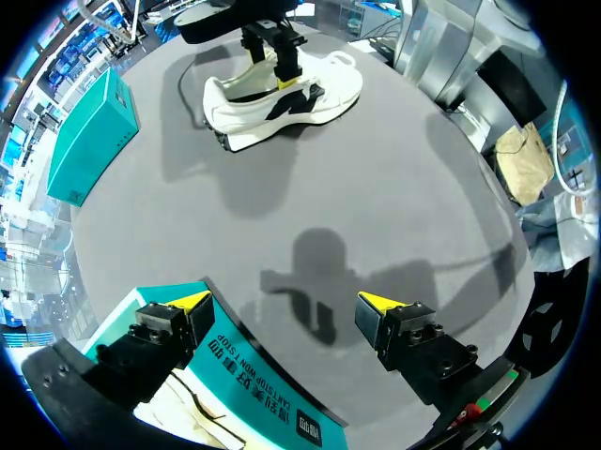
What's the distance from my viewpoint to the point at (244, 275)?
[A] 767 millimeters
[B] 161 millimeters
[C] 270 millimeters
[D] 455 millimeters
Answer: C
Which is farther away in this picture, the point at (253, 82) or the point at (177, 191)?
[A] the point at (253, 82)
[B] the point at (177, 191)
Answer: B
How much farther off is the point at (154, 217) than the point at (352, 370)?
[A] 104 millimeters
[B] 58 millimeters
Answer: B
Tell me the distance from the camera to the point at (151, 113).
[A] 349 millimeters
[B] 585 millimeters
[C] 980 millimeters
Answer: A
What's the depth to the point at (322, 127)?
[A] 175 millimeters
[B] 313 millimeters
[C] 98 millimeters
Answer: B
